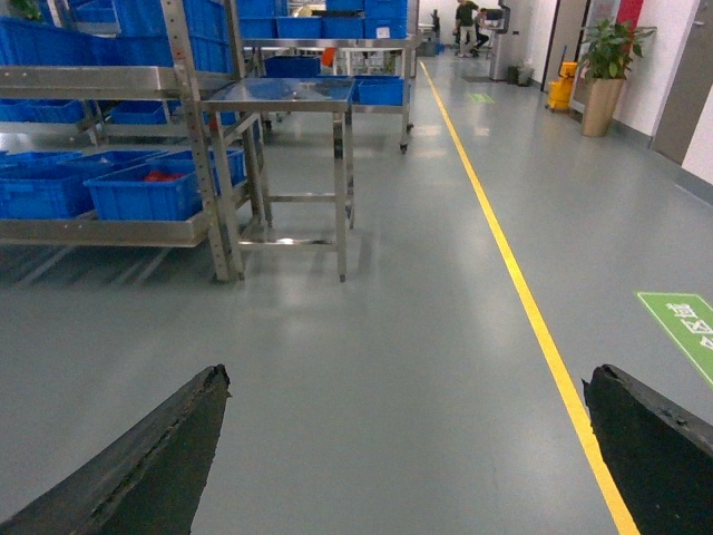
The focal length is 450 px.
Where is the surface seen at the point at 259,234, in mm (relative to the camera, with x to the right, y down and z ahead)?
(-581, -233, 2476)

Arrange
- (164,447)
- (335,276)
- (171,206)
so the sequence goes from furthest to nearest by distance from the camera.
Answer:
(335,276), (171,206), (164,447)

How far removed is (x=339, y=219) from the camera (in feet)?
6.104

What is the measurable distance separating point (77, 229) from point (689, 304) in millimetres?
2501

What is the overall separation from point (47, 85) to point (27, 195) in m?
0.500

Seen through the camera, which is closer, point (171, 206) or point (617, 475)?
point (617, 475)

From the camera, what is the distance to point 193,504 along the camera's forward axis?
0.086 m

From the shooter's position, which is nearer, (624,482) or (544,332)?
(624,482)

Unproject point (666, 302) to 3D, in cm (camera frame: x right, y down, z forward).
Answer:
(128.2, 10.9, 189.2)

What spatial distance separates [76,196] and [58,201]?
0.073 meters

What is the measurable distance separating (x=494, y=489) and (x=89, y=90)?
172.2cm

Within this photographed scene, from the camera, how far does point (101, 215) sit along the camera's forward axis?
1737mm

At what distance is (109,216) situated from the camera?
173.7cm

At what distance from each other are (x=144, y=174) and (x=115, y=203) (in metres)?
0.403

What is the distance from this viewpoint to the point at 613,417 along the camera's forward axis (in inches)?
3.62

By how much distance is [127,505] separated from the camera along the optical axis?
0.063 meters

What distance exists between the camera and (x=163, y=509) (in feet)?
0.241

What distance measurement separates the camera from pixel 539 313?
1817 mm

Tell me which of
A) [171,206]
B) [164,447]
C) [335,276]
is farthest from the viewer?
[335,276]

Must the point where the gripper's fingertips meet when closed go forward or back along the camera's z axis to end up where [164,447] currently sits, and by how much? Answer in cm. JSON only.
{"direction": "back", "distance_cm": 2.9}

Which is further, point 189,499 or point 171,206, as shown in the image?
point 171,206

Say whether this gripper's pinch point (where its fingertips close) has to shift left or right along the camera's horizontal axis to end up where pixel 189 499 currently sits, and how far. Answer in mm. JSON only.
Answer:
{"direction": "left", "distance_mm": 41}

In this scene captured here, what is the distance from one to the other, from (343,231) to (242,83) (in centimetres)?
86.8

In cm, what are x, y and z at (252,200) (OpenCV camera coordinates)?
(-61.6, -42.4, 247.0)

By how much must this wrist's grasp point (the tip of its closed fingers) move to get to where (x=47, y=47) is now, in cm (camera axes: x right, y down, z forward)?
(-115.8, -85.7, 152.3)

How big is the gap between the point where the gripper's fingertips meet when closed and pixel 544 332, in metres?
1.760

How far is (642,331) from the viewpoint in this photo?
1.721m
